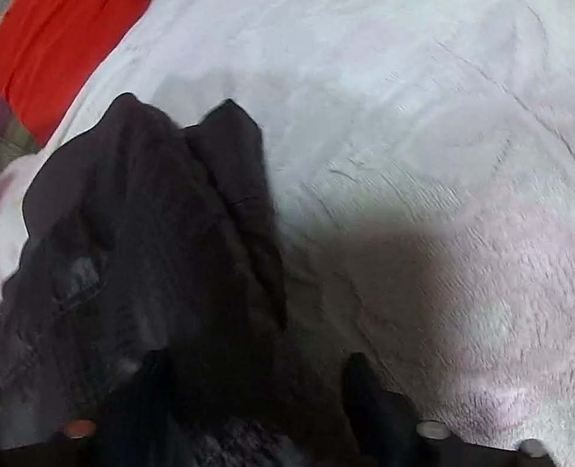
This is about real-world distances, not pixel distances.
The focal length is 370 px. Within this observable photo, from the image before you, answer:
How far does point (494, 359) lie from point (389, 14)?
7.49 inches

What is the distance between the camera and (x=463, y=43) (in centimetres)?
15.1

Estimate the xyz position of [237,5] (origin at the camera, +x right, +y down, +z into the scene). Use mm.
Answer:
(-41, -215, 292)

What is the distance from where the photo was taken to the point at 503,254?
11.4 centimetres

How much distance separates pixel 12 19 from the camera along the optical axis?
0.548 meters

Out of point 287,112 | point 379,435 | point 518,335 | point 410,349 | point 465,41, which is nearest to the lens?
point 379,435

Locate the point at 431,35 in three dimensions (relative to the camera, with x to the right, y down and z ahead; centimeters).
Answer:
(7.8, -10.5, 16.3)

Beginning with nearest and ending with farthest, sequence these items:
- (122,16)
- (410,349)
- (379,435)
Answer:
(379,435), (410,349), (122,16)

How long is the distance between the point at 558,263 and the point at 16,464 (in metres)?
0.168

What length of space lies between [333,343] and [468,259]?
0.062m

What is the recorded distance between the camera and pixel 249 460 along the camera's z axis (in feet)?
0.276

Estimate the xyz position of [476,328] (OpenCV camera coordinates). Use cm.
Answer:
(6.6, 3.1, 11.1)

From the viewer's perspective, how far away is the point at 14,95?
0.621 meters

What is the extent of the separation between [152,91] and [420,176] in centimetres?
29.5

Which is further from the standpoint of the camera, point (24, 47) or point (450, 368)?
point (24, 47)

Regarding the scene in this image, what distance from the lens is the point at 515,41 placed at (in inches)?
5.26

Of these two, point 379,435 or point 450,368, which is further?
point 450,368

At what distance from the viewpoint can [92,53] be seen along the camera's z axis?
57.0 centimetres

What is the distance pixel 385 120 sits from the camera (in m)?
0.163

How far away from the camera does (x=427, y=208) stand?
0.138 meters

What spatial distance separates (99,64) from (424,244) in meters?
0.683

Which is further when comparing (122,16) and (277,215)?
(122,16)
